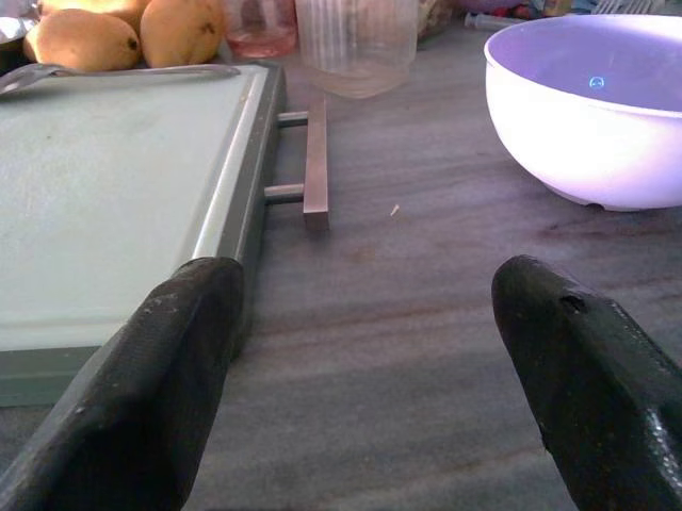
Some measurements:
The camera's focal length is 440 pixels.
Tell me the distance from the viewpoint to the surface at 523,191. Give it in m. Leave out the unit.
0.221

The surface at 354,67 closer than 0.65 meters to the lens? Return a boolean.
True

